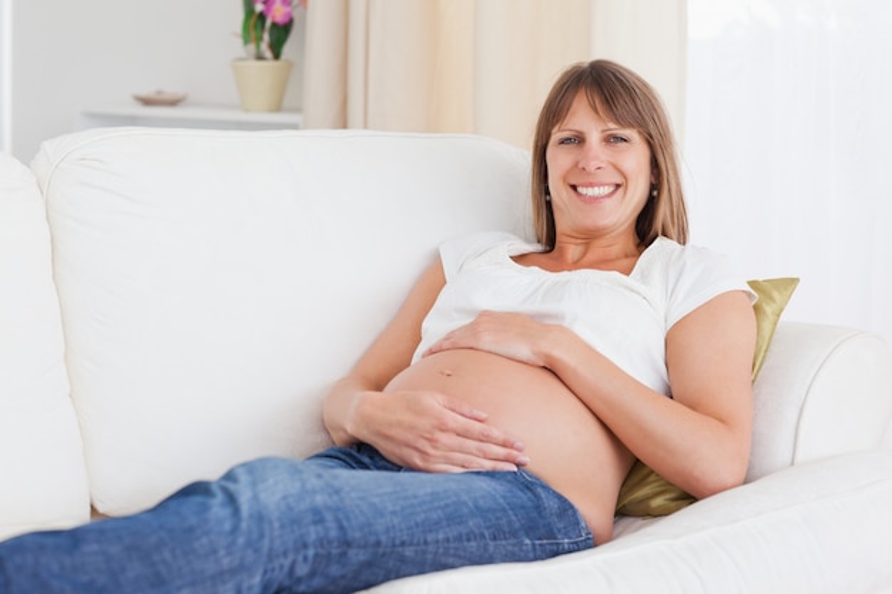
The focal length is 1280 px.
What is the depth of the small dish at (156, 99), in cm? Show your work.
Opposite edges: (133, 98), (186, 98)
True span ≈ 15.8 cm
Span in the image = 186 - 133 = 53 px
Depth = focal length * true span / span in the image = 1280 * 15.8 / 53 = 381.6 cm
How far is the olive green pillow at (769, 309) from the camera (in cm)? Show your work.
Opposite edges: (778, 277), (645, 518)
True span ≈ 36.4 cm
Span in the image = sqrt((778 - 645)^2 + (518 - 277)^2) = 275 px
Depth = focal length * true span / span in the image = 1280 * 36.4 / 275 = 169.4 cm
